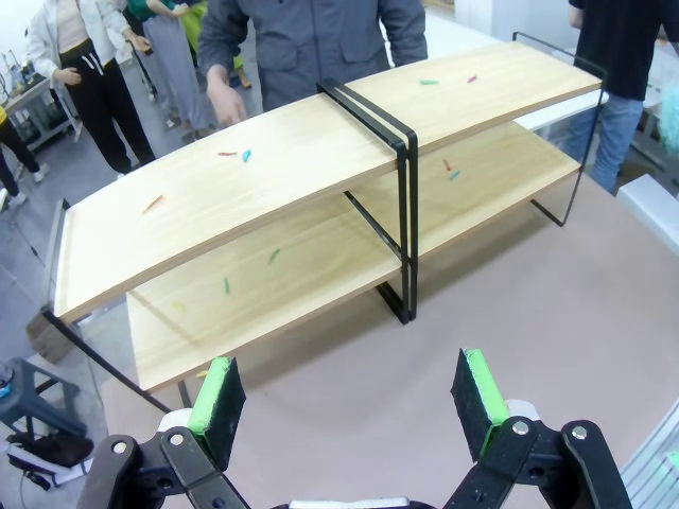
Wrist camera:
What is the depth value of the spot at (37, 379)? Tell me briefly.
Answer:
The depth is 1408 millimeters.
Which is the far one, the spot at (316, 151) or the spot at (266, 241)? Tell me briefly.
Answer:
The spot at (266, 241) is more distant.
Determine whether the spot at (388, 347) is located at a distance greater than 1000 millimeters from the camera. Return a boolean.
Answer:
false
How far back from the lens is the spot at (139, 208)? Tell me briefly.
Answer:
Roughly 405 millimeters.
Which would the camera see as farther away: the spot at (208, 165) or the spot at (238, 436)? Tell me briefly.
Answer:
Probably the spot at (238, 436).
